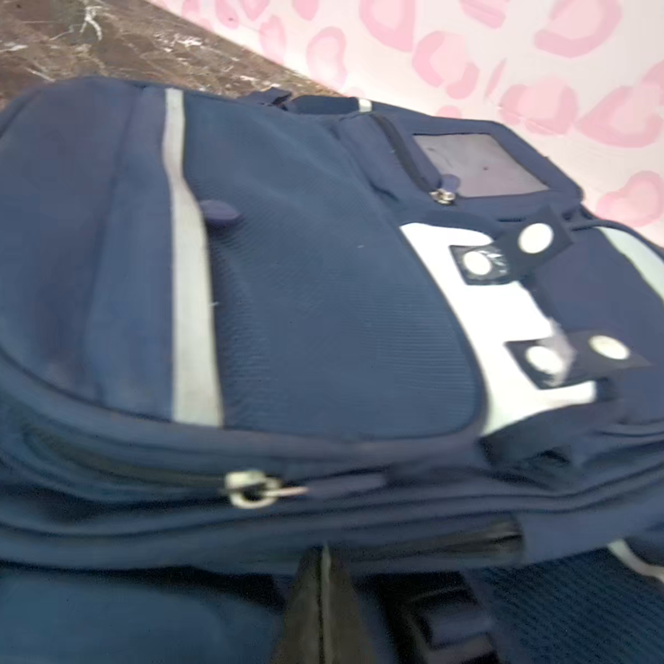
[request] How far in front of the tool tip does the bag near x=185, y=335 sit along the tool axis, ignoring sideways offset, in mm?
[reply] 20 mm
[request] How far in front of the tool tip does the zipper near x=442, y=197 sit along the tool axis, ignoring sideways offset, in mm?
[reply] 159 mm
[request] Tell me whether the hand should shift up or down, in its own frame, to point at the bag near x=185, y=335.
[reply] up
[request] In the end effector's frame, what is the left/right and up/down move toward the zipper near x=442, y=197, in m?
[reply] 0.073 m to the right, 0.057 m up
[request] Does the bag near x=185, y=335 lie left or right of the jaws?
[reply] left
